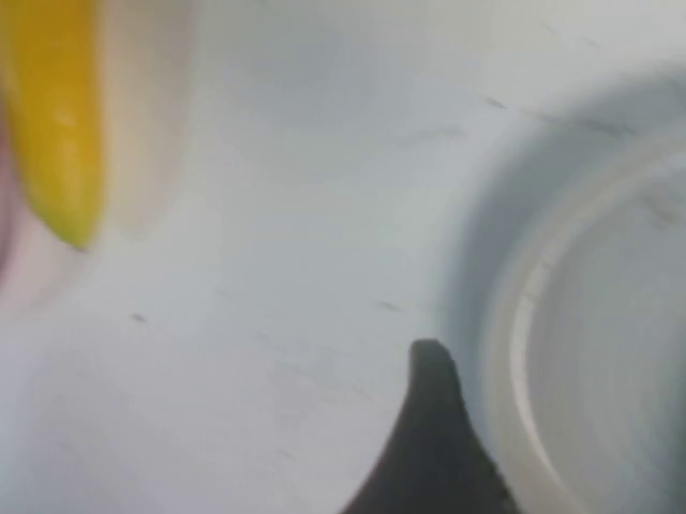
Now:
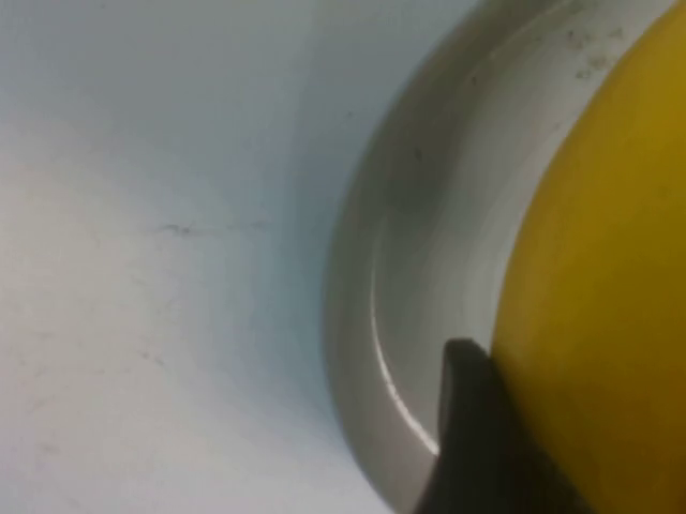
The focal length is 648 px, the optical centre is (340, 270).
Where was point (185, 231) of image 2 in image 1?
[404, 308]
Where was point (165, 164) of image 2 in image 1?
[398, 264]
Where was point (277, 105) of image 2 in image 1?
[475, 232]
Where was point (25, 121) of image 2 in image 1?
[319, 232]
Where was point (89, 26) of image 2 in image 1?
[367, 180]
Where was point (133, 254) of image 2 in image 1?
[368, 320]
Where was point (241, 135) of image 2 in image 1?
[449, 249]
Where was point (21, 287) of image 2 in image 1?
[295, 334]
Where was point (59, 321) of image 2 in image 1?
[313, 360]
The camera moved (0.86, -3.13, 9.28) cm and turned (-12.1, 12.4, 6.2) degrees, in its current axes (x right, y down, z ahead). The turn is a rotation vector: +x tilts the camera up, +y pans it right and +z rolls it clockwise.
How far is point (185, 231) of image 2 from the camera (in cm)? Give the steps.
In image 1: (404, 308)
Lens distortion: small
With the camera's turn undone = (404, 308) rotated by (12.1, -12.4, -6.2) degrees = (259, 170)
Shift in x = 259 - 185 = 74 px
Pixels from centre = 259 - 340 = -81 px
Depth = (focal length * move right - pixels from centre * move ahead) / shift = (648 * 0.86 - (-81) * 9.28) / 74 = (557.28 - (-751.68)) / 74 = 1308.96 / 74 = 17.7 cm
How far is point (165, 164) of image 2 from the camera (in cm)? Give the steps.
In image 1: (398, 264)
Lens distortion: small
With the camera's turn undone = (398, 264) rotated by (12.1, -12.4, -6.2) degrees = (248, 125)
Shift in x = 248 - 165 = 83 px
Pixels from centre = 248 - 340 = -92 px
Depth = (focal length * move right - pixels from centre * move ahead) / shift = (648 * 0.86 - (-92) * 9.28) / 83 = (557.28 - (-853.76)) / 83 = 1411.04 / 83 = 17.0 cm
